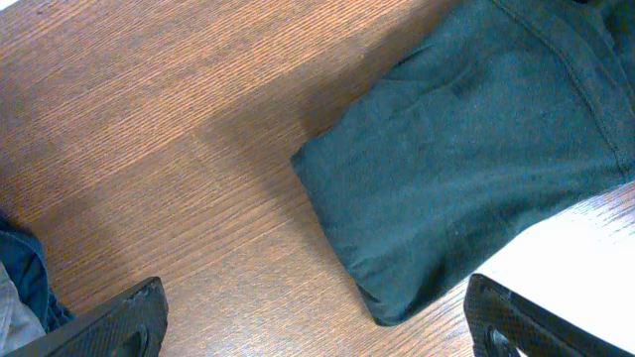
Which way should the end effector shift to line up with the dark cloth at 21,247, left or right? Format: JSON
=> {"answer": "left"}
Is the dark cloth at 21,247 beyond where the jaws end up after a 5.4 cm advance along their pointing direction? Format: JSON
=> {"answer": true}
